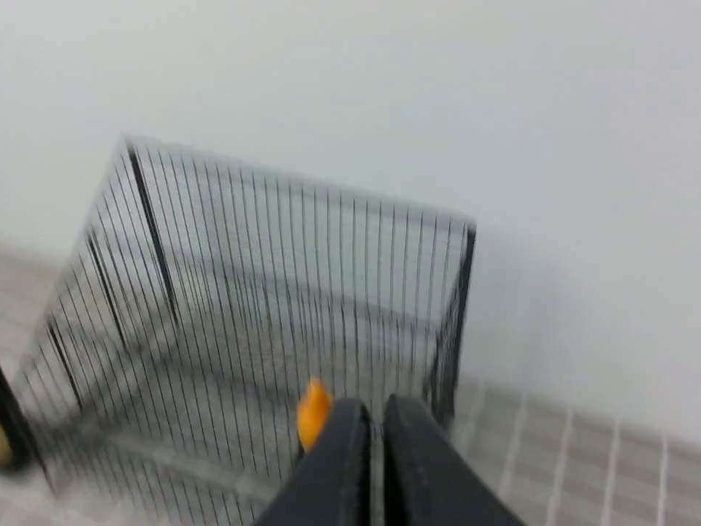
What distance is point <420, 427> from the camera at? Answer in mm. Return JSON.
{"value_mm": 101}
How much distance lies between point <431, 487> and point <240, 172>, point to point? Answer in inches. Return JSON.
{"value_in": 25.7}
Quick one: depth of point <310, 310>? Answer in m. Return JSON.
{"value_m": 0.795}
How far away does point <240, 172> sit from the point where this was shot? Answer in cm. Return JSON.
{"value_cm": 71.1}
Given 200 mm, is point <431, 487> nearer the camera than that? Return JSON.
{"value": true}
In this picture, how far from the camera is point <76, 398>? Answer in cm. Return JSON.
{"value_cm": 75.5}
